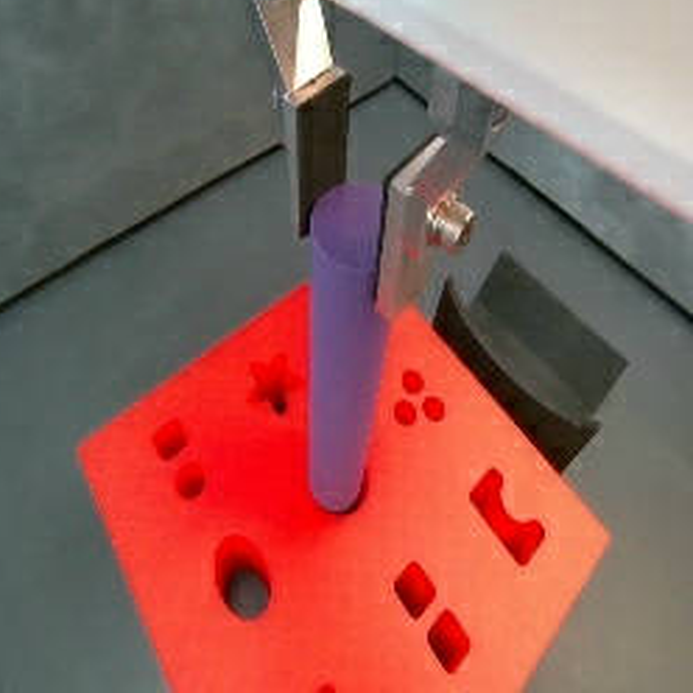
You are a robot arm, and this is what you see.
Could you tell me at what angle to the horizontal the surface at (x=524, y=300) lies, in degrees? 58
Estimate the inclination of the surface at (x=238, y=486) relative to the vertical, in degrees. 88
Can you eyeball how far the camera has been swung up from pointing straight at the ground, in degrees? 35
